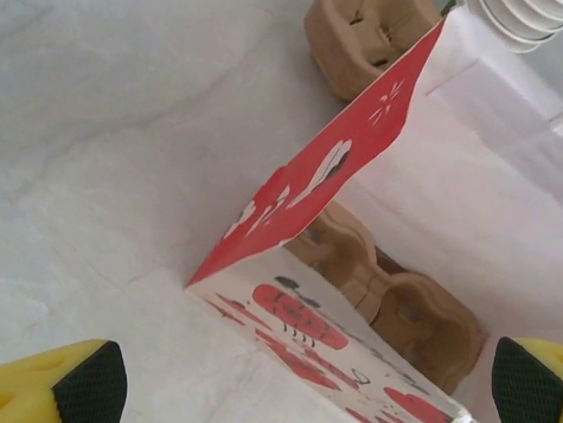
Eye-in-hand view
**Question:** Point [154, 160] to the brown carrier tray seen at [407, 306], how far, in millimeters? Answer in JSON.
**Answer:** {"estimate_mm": 239}

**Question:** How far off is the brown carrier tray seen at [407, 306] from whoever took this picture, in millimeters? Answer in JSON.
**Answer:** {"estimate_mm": 383}

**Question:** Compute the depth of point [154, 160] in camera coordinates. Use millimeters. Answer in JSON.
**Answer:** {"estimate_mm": 383}

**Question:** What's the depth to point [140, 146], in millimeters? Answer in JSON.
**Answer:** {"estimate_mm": 382}

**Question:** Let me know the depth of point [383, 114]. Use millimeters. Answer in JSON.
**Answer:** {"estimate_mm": 167}

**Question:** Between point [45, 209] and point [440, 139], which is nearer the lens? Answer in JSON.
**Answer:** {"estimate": "point [440, 139]"}

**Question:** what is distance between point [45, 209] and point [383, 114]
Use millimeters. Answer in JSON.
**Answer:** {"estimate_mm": 285}

